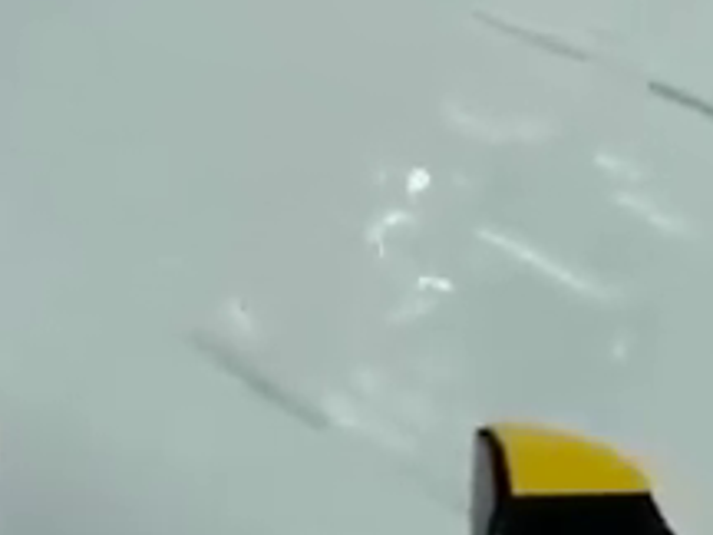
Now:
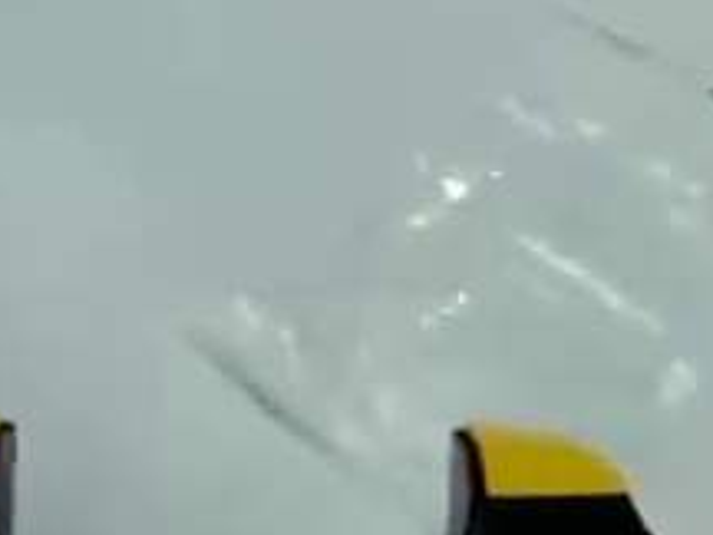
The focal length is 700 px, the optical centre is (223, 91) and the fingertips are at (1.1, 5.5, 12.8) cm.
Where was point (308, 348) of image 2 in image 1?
[298, 343]
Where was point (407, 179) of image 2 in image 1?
[379, 191]
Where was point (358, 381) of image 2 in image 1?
[355, 364]
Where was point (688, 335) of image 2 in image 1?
[655, 313]
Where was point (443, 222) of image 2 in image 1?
[410, 224]
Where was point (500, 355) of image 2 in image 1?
[478, 339]
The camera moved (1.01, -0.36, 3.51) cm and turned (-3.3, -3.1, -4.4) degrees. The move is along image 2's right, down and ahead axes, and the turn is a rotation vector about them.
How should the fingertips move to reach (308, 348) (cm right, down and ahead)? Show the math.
In image 1: (298, 343)
Lens distortion: large, but it mostly cancels out here
Without the rotation = (298, 343) rotated by (3.3, 3.1, 4.4) degrees = (317, 306)
Parallax in y = 306 - 348 = -42 px
Pixels from centre = 306 - 91 = 215 px
Depth = (focal length * move down - pixels from centre * move ahead) / parallax = (700 * (-0.36) - 215 * 3.51) / (-42) = (-252 - 754.65) / (-42) = -1006.65 / (-42) = 24.0 cm
Right of the camera ~ 3.1 cm
Down from the camera ~ 9.3 cm
Offset = (right, down, depth) - fingertips = (3.1, 9.3, 24.0) - (1.1, 5.5, 12.8) = (2.0, 3.8, 11.2) cm
If I closed now, would that point be between the fingertips? no
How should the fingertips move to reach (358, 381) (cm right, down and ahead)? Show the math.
In image 1: (355, 364)
Lens distortion: large, but it mostly cancels out here
Without the rotation = (355, 364) rotated by (3.3, 3.1, 4.4) degrees = (372, 332)
Parallax in y = 332 - 381 = -49 px
Pixels from centre = 332 - 91 = 241 px
Depth = (focal length * move down - pixels from centre * move ahead) / parallax = (700 * (-0.36) - 241 * 3.51) / (-49) = (-252 - 845.91) / (-49) = -1097.91 / (-49) = 22.4 cm
Right of the camera ~ 4.6 cm
Down from the camera ~ 10.0 cm
Offset = (right, down, depth) - fingertips = (4.6, 10.0, 22.4) - (1.1, 5.5, 12.8) = (3.5, 4.5, 9.6) cm
If I closed now, would that point be between the fingertips? no
